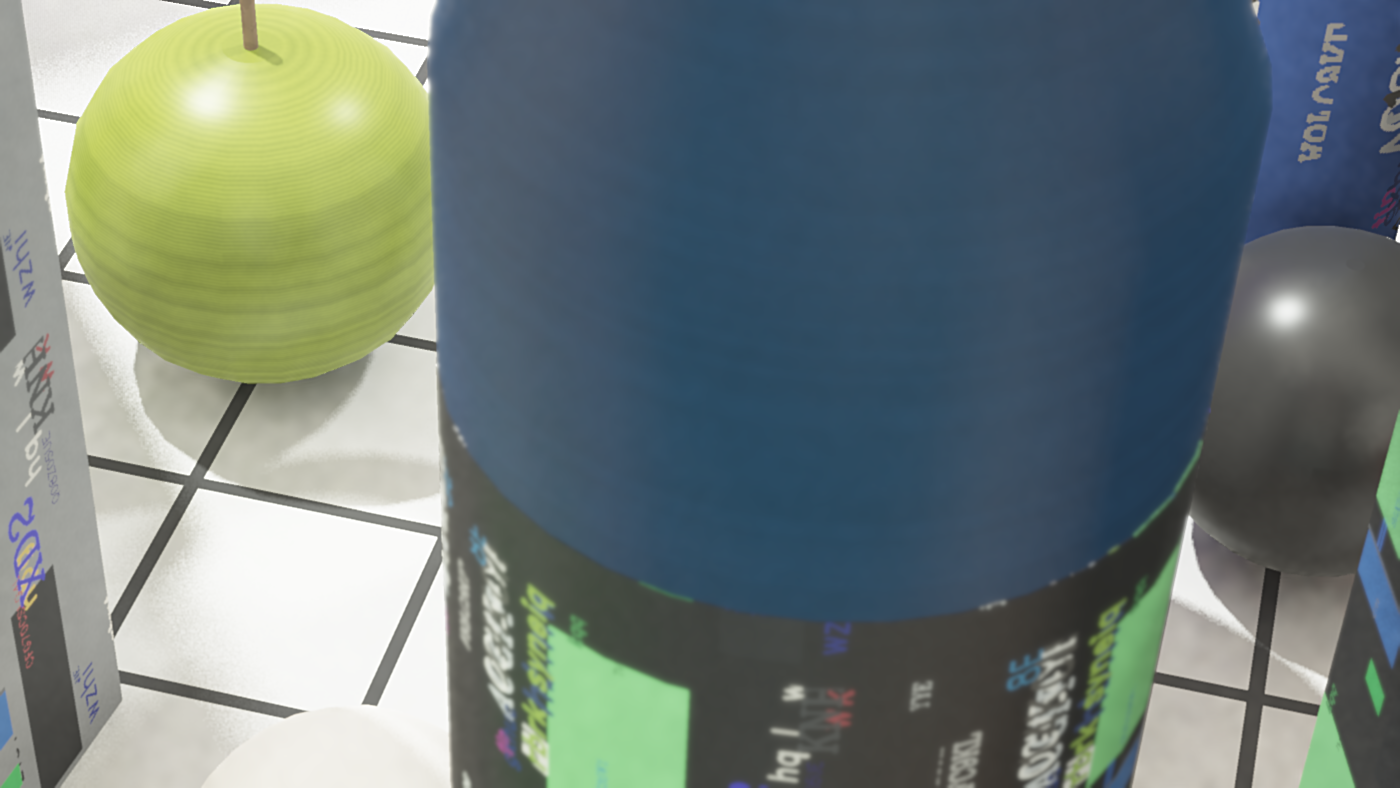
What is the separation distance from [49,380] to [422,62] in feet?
0.646

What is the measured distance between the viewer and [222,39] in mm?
471

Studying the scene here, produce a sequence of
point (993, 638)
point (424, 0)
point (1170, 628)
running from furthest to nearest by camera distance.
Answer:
point (424, 0) → point (1170, 628) → point (993, 638)

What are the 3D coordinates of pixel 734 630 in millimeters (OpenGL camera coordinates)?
(3, -21, -255)

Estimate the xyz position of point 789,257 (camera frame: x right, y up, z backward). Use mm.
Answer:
(7, 11, -228)

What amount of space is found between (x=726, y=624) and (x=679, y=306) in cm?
3.6

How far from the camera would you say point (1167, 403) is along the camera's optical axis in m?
0.254

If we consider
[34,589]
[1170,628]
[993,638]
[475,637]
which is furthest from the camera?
[1170,628]

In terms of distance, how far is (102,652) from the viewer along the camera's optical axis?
16.93 inches

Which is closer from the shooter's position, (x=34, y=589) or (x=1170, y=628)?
(x=34, y=589)

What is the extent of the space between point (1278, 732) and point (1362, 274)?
73 millimetres

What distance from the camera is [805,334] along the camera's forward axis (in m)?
0.231

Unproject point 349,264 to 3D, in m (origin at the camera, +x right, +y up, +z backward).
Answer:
(-0.057, 0.021, -0.466)

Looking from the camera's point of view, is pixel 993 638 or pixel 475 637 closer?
pixel 993 638

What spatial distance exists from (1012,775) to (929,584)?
3.2 cm

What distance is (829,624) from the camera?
253 millimetres

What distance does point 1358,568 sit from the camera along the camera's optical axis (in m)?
0.345

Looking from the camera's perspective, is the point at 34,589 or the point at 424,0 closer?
the point at 34,589

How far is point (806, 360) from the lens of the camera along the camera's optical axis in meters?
0.233

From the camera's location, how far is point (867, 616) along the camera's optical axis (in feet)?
0.829

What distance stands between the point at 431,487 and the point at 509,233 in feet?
0.796

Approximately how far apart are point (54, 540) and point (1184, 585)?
184 mm

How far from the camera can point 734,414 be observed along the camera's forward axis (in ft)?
0.782
